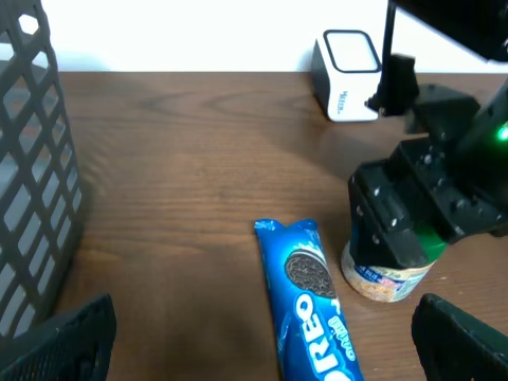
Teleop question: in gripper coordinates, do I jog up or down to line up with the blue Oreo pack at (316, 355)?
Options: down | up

down

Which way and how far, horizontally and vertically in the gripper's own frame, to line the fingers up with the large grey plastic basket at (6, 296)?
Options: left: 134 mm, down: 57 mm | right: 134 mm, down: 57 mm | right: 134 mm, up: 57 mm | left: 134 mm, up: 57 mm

left: 134 mm, down: 57 mm

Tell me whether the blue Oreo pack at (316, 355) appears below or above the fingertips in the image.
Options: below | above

below

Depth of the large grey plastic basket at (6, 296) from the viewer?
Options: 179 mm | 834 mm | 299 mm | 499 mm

179 mm

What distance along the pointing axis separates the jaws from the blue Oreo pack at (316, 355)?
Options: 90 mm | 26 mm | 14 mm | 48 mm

90 mm

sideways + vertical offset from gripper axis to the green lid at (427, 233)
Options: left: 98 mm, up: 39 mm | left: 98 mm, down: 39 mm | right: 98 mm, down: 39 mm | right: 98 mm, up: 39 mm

right: 98 mm, down: 39 mm

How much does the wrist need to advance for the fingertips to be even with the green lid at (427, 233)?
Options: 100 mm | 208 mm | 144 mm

100 mm

